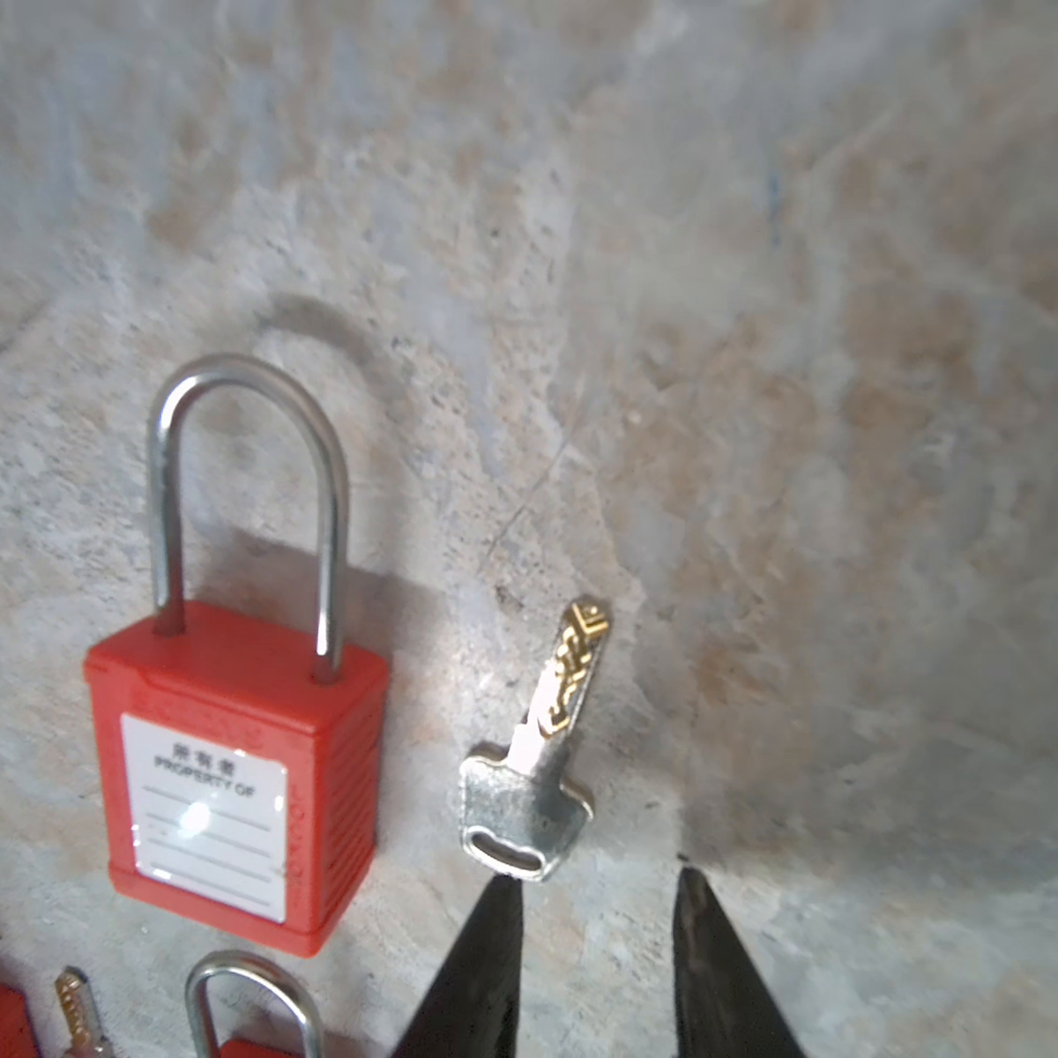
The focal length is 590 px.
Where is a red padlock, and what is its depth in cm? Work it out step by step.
Pixel: (235, 733)
Opposite edges: (216, 927), (261, 363)
Size in the image = sqrt((261 - 216)^2 + (927 - 363)^2) = 566 px
Real size: about 8.7 cm
Depth = focal length * real size / size in the image = 590 * 8.7 / 566 = 9.1 cm
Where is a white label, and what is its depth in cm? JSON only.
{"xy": [205, 791], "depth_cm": 9.2}
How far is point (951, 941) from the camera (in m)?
0.099
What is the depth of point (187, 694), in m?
0.085
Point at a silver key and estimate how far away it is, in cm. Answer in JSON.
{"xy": [523, 802], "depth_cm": 10.6}
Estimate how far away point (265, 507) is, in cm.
9.6
